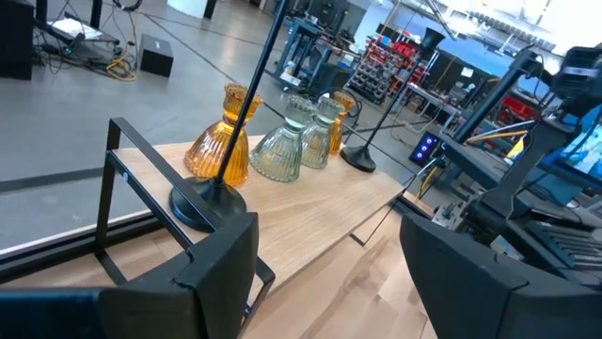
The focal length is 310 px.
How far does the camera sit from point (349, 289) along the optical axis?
48.2 centimetres

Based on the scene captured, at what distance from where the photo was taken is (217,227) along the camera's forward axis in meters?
0.229

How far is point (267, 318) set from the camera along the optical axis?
371 millimetres

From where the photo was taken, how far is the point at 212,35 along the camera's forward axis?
348.5 cm

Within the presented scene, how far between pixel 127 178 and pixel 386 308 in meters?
0.414

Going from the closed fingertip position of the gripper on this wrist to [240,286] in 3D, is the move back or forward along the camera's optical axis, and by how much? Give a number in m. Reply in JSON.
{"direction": "back", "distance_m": 0.025}

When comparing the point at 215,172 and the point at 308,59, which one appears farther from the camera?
the point at 308,59

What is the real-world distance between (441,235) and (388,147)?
129.41 inches

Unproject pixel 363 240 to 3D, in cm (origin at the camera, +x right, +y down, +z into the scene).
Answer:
(12.2, 13.8, 61.7)

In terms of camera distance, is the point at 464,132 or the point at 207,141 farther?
the point at 464,132

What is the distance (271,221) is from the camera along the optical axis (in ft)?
0.979

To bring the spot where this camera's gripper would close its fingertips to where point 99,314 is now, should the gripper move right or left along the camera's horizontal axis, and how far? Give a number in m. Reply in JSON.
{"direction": "left", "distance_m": 0.035}

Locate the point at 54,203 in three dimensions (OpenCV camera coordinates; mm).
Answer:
(-1018, 129, 1229)

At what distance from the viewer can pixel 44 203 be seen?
1.212 metres

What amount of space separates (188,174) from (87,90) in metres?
2.014

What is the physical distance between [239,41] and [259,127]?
191.5 centimetres

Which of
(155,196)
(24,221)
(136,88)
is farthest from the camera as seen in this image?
(136,88)

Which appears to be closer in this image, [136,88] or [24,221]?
[24,221]

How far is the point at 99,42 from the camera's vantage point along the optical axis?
231.4 centimetres

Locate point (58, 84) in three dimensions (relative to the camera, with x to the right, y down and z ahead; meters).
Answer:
(-1.455, -0.523, 1.790)

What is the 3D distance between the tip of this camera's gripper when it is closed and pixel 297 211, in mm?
226

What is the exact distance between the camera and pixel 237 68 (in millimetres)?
3076

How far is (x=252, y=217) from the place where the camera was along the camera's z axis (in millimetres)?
102

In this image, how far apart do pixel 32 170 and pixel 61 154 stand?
148 millimetres

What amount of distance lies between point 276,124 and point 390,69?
7.103ft

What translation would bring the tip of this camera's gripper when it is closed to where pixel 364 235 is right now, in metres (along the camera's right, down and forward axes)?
(0.116, 0.112, 0.520)

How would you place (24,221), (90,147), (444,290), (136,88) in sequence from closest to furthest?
1. (444,290)
2. (24,221)
3. (90,147)
4. (136,88)
